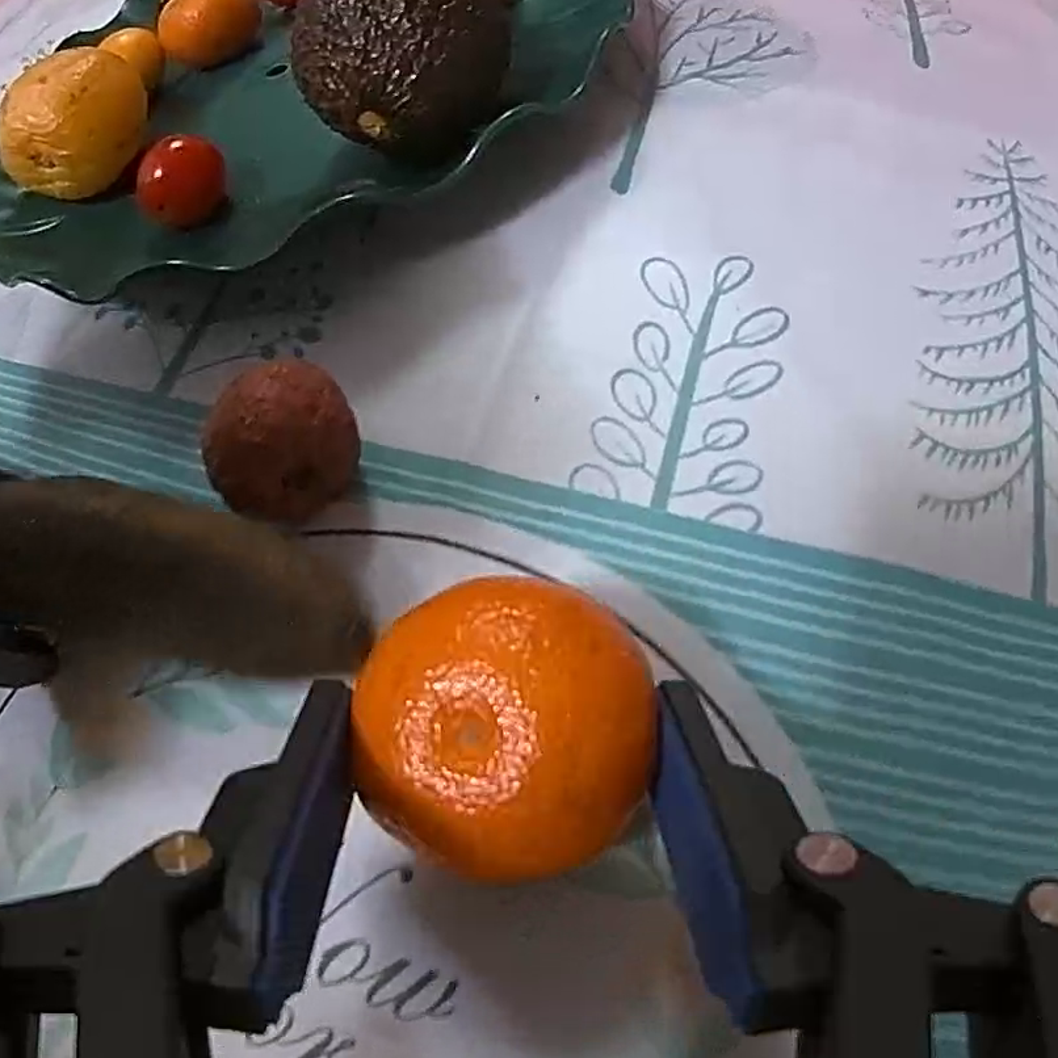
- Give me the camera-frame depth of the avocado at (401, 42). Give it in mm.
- approximately 167 mm
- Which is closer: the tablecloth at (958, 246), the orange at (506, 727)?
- the orange
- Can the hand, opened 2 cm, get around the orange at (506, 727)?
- no
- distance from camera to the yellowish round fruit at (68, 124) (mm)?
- approximately 202 mm
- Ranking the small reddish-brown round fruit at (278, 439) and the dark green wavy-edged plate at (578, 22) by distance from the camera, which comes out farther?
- the dark green wavy-edged plate
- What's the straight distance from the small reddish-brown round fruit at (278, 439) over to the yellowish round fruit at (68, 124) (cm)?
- approximately 14.8 cm
